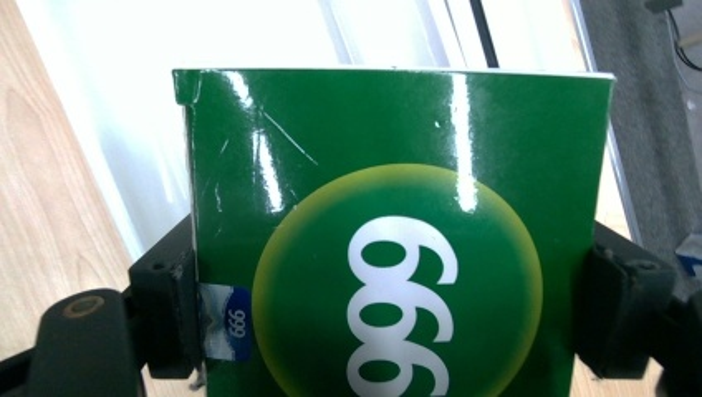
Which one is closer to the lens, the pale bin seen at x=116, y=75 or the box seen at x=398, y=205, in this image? the box
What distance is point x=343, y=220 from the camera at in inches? 2.7 in
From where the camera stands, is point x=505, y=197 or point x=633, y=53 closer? point x=505, y=197
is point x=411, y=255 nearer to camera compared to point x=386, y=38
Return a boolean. true
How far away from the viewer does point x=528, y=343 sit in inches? 2.9 in
